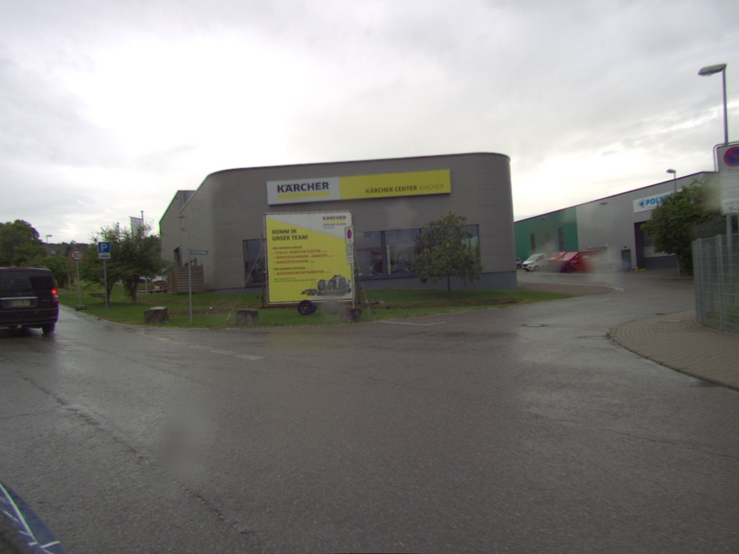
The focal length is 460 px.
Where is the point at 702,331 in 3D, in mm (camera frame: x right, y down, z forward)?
(7395, 1170, 10095)

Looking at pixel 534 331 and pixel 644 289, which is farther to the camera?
pixel 644 289

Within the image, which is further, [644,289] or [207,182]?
[207,182]

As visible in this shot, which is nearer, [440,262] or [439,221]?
[440,262]

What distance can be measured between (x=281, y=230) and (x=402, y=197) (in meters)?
12.9

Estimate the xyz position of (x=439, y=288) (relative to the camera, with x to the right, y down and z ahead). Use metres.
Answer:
(4.55, 0.75, 30.00)

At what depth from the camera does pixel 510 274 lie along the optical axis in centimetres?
3066

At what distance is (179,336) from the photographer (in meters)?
12.6

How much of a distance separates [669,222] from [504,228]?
521 inches

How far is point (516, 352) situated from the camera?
8996mm

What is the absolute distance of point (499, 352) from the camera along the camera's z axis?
9.14 metres

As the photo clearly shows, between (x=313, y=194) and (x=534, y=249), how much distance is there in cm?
4260

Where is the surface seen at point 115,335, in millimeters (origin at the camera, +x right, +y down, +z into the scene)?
(-7042, 1580, 12905)

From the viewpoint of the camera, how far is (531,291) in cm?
2967

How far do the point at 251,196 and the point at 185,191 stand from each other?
58.7ft

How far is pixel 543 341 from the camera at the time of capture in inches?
410

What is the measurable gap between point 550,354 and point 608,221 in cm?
4753

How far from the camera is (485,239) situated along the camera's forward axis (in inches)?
1180

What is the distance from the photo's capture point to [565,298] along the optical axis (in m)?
24.0

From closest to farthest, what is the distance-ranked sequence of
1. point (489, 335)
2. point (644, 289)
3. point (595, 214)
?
point (489, 335)
point (644, 289)
point (595, 214)

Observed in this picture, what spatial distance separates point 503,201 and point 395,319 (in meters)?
16.9

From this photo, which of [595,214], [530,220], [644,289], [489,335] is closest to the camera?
[489,335]

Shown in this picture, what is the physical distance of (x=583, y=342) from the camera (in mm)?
10031
